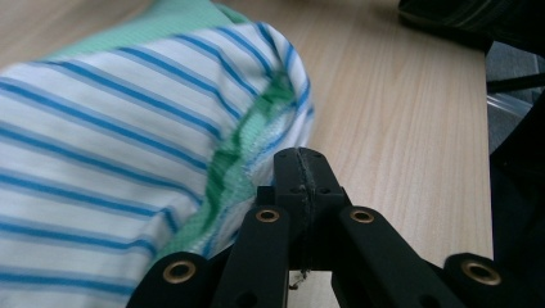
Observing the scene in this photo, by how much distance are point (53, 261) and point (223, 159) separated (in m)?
0.074

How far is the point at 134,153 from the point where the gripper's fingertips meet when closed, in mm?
68

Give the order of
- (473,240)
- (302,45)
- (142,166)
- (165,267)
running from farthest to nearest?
1. (302,45)
2. (473,240)
3. (142,166)
4. (165,267)

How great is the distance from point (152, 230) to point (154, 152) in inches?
1.40

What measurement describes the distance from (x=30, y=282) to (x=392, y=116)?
192mm

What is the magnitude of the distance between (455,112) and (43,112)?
220 mm

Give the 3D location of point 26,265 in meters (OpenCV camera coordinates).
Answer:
(-0.090, 0.040, 0.101)

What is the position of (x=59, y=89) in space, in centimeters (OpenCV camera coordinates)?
(-7.1, -2.2, 9.2)

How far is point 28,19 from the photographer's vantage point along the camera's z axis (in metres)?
0.162

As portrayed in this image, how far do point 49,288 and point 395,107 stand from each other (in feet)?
0.638

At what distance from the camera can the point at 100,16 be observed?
173 millimetres

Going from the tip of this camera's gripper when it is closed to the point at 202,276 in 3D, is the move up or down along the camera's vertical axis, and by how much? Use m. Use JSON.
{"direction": "down", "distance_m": 0.016}

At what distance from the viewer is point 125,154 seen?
0.355 ft

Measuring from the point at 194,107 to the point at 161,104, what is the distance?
0.047 feet

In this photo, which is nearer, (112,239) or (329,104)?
(112,239)

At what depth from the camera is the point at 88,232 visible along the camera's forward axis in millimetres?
95

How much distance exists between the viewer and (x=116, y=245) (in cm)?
9.4

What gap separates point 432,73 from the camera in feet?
0.655

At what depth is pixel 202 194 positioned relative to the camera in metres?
0.114

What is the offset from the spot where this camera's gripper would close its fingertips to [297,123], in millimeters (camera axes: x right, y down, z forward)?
(2, -22, 20)

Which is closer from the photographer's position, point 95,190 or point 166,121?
point 95,190

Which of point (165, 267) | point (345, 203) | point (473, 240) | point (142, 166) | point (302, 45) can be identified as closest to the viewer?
point (165, 267)

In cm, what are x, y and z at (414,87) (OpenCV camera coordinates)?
(9.7, -4.5, 19.0)

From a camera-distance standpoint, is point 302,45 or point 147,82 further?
point 302,45

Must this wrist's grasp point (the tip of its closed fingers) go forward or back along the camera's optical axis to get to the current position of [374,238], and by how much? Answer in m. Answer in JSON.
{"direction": "back", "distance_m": 0.052}

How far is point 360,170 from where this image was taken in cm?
15.2

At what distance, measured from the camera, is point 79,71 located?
0.094 meters
